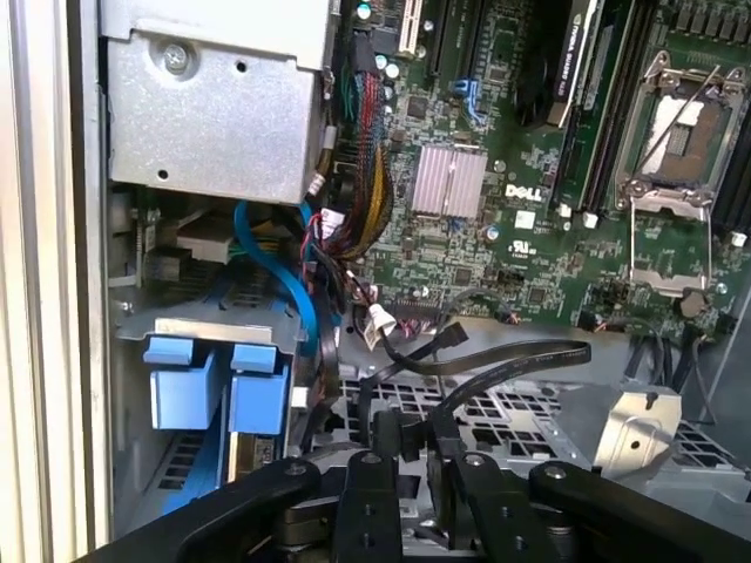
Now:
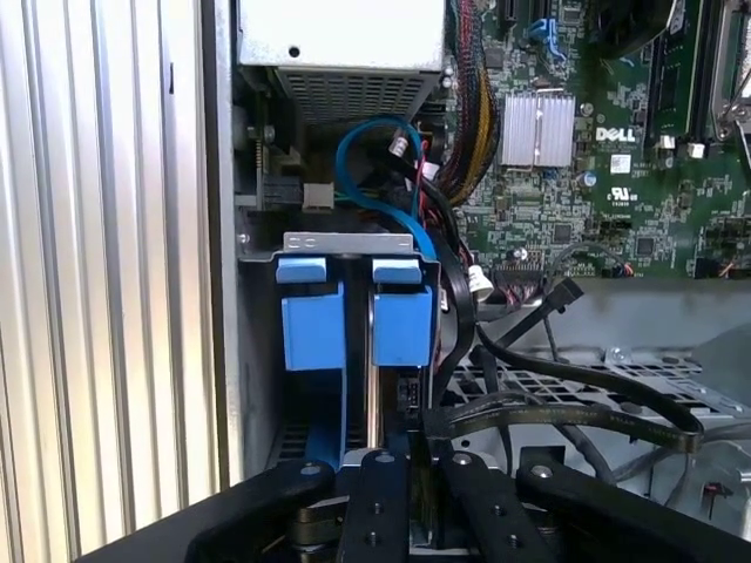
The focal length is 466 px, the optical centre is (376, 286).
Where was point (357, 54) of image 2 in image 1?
[221, 183]
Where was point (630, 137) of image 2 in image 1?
[537, 197]
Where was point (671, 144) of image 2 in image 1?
[567, 213]
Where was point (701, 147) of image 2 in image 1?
[594, 218]
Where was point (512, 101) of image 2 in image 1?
[428, 152]
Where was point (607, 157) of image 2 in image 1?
[513, 213]
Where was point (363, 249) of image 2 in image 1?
[226, 336]
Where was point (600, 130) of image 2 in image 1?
[510, 187]
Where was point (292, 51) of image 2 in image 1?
[161, 173]
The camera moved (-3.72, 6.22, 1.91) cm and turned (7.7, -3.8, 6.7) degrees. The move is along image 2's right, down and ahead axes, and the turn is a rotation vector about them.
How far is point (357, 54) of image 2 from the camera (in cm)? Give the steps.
In image 1: (221, 183)
Lens distortion: small
Corrected for the turn = (221, 183) rotated by (-7.7, 3.8, -6.7) degrees = (250, 265)
Parallax in y = 265 − 54 = 211 px
Pixels from centre = 265 − 286 = -21 px
Depth = (focal length × move down − pixels from centre × move ahead) / parallax = (466 × 6.22 − (-21) × 1.91) / 211 = (2898.52 − (-40.11)) / 211 = 2938.63 / 211 = 13.9 cm
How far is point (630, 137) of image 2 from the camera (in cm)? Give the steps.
In image 1: (537, 197)
Lens distortion: small
Corrected for the turn = (537, 197) rotated by (-7.7, 3.8, -6.7) degrees = (561, 239)
Parallax in y = 239 − 137 = 102 px
Pixels from centre = 239 − 286 = -47 px
Depth = (focal length × move down − pixels from centre × move ahead) / parallax = (466 × 6.22 − (-47) × 1.91) / 102 = (2898.52 − (-89.77)) / 102 = 2988.29 / 102 = 29.3 cm
